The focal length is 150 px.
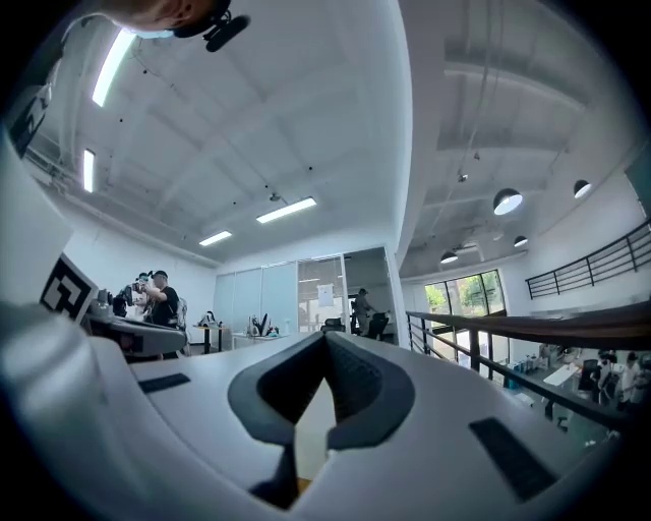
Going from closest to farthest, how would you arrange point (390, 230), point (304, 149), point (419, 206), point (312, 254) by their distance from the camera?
point (419, 206)
point (304, 149)
point (390, 230)
point (312, 254)

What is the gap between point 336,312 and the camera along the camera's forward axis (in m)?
2.858

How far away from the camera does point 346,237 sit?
3.273 meters

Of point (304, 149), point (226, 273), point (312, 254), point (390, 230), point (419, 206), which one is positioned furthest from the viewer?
point (226, 273)

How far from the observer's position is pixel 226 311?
384.8 cm

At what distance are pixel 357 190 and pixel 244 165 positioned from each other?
7.744 feet

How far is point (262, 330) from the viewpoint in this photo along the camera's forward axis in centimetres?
237.5

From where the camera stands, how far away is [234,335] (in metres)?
2.391

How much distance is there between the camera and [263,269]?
381.5 centimetres

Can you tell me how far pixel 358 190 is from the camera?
3.197m

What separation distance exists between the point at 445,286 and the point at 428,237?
2013mm

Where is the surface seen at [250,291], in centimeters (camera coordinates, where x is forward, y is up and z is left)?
(373.6, -89.7, 196.6)

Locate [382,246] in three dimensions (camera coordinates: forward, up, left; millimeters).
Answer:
(2936, 211, -1137)

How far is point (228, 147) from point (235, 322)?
4.048m

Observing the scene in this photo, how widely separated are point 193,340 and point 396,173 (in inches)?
244.43

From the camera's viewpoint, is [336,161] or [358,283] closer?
[336,161]

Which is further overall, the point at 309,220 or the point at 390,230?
the point at 309,220

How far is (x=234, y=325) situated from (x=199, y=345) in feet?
5.164

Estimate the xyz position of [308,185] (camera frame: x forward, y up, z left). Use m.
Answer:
(3.033, 1.504, 0.358)

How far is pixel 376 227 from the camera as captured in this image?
10.120 ft

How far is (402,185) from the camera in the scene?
143.6 centimetres

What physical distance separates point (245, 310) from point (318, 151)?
3.984m
